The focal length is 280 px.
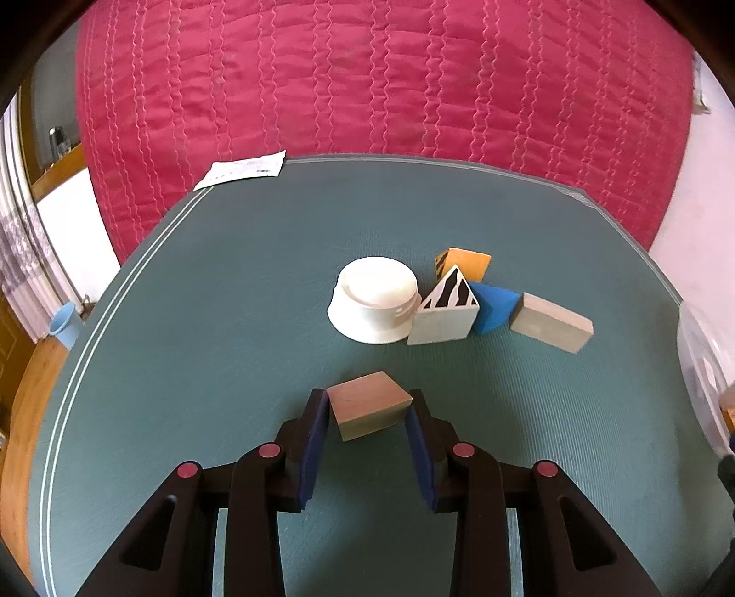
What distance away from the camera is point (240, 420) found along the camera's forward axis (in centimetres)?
13.7

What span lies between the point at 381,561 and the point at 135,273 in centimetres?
32.4

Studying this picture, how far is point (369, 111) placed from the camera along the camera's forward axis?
0.41 meters

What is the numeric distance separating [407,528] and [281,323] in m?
0.14

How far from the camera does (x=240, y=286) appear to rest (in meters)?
0.21

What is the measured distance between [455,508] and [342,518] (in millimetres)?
68

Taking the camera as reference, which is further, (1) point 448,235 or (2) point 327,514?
(1) point 448,235

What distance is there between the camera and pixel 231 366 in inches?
6.28

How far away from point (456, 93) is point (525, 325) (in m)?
0.48

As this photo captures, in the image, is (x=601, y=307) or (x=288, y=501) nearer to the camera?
(x=288, y=501)

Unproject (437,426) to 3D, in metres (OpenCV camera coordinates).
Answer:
(0.023, 0.034, 0.090)

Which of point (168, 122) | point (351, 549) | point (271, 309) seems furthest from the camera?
point (168, 122)

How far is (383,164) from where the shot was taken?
0.40 meters

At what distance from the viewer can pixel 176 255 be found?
238 millimetres

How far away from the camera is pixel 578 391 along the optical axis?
0.493ft

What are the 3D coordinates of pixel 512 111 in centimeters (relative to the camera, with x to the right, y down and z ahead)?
(28.3, -42.3, 39.0)

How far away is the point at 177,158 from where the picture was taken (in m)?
0.41

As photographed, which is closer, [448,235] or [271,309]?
[271,309]

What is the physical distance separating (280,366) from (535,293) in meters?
0.21

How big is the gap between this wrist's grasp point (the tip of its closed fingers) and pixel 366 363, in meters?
0.04

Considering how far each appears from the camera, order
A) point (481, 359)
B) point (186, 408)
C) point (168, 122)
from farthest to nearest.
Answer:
1. point (168, 122)
2. point (481, 359)
3. point (186, 408)

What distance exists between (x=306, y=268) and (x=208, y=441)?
5.83 inches

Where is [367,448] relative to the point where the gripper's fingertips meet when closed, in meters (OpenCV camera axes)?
(-0.001, 0.026, 0.001)

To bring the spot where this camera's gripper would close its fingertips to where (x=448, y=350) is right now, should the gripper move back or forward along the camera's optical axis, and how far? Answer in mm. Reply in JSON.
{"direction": "forward", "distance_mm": 42}

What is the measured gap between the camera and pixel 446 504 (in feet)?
0.21

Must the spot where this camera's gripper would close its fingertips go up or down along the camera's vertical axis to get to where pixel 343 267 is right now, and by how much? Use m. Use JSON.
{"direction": "up", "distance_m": 0.081}

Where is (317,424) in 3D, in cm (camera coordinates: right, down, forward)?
(-1.8, 3.4, 9.3)
